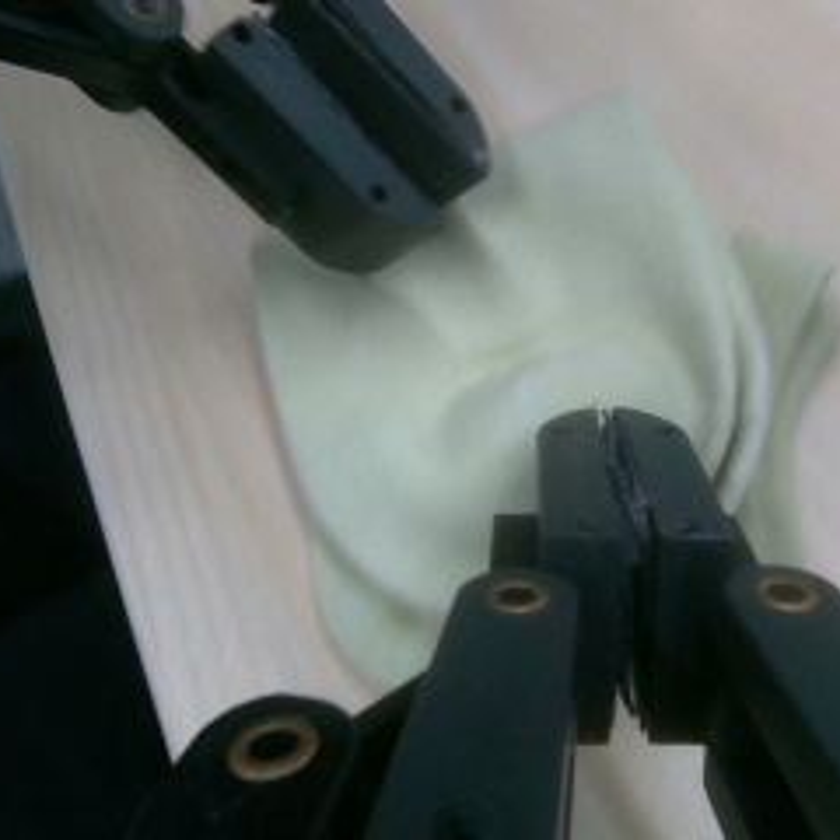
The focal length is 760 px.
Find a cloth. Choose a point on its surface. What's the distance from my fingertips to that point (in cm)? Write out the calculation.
Where the fingertips would meet: at (594, 464), depth: about 11.2 cm
Cloth: at (530, 351), depth: about 13.6 cm
Ahead = object depth - fingertip depth = 13.6 - 11.2 = 2.4 cm
Right of the fingertips: about -1.0 cm
Down from the fingertips: about -1.9 cm
Total distance = sqrt(ahead^2 + right^2 + down^2) = sqrt(2.4^2 + (-1.0)^2 + (-1.9)^2) = 3.2 cm
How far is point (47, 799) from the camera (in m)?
0.195
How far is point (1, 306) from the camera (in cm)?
32.9
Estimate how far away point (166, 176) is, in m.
0.171
